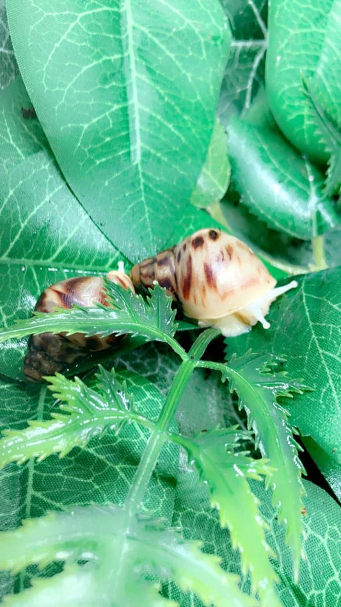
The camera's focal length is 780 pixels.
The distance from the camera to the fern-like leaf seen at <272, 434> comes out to 21.1 cm.
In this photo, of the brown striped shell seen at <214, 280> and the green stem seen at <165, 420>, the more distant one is the brown striped shell.
